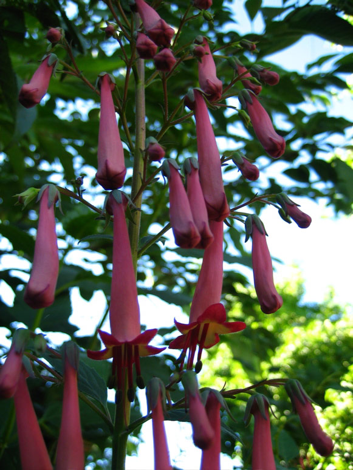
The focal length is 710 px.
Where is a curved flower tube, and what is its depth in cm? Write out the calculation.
Position in the image: (44, 254)
Opposite edges: (39, 307), (50, 184)
Size in pixels = √((50 - 39)² + (307 - 184)²) = 123 px
Actual size ≈ 3.1 cm
Depth = focal length × actual size / size in pixels = 710 × 3.1 / 123 = 17.9 cm
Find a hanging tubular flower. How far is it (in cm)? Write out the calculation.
Position in the image: (123, 308)
Opposite edges: (118, 192), (130, 399)
Size in pixels = √((130 - 118)² + (399 - 192)²) = 207 px
Actual size ≈ 5.4 cm
Depth = focal length × actual size / size in pixels = 710 × 5.4 / 207 = 18.5 cm
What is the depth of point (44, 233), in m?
0.188
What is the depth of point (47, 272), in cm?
17.6
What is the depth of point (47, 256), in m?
0.181
